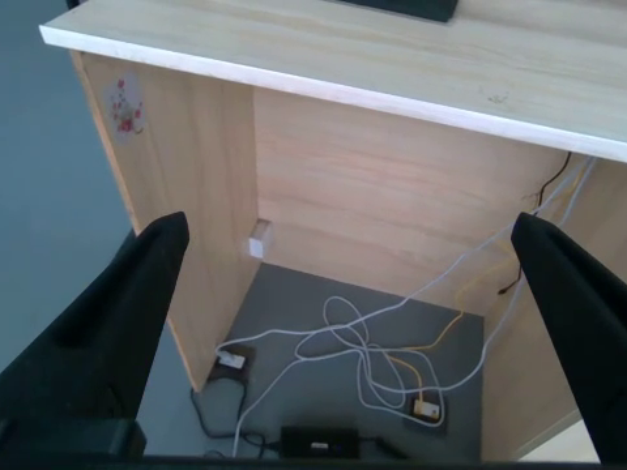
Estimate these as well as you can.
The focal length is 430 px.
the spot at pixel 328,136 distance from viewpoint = 39.5 inches
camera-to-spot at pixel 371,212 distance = 44.5 inches
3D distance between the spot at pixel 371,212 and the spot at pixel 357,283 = 12.4 inches
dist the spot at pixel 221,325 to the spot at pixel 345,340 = 13.8 inches
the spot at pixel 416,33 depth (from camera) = 18.9 inches
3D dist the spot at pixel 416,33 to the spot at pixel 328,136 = 20.8 inches
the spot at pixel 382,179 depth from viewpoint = 41.3 inches
